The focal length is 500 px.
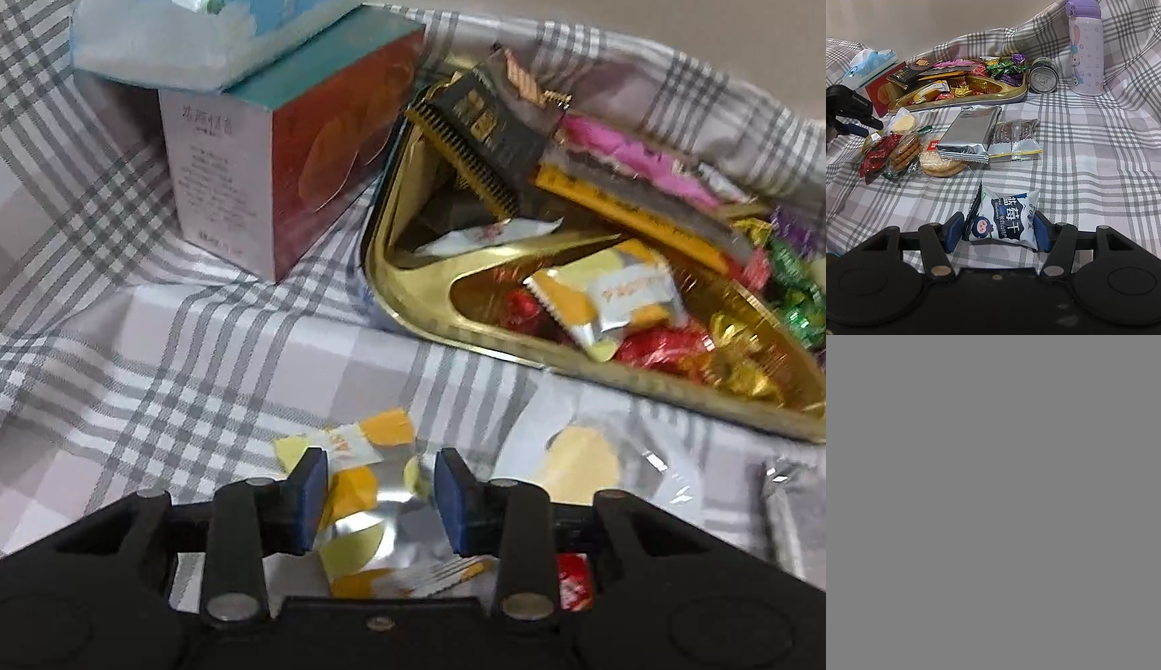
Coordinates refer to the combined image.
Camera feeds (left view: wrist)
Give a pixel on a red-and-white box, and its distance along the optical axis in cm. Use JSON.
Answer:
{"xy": [277, 141], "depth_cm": 17.3}

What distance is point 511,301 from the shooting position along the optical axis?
8.38 inches

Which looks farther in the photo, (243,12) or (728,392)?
(728,392)

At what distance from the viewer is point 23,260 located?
163 mm

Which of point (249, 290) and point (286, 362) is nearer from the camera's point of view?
point (286, 362)

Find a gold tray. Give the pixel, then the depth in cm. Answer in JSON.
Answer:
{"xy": [412, 271], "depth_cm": 20.9}

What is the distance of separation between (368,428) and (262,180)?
0.106m

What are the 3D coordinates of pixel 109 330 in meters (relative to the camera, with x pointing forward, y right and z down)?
(0.181, -0.126, -0.002)

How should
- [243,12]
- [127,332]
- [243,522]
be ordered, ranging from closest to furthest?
[243,522] < [243,12] < [127,332]

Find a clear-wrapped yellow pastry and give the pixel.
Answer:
(582,456)

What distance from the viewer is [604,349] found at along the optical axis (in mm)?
202

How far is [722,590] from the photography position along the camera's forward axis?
5.6cm

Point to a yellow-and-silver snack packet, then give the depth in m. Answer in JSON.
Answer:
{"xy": [370, 509], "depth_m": 0.156}

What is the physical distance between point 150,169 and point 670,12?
33.8cm

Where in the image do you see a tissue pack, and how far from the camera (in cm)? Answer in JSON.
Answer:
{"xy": [217, 7], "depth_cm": 13.1}

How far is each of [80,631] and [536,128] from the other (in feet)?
0.835

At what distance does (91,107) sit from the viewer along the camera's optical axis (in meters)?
0.175

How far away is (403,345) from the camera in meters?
0.205

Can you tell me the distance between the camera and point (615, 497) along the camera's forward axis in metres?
0.096

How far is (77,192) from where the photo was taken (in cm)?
18.1

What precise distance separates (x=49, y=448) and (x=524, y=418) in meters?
0.184

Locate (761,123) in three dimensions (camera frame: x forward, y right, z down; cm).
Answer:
(27.6, 25.8, -15.5)
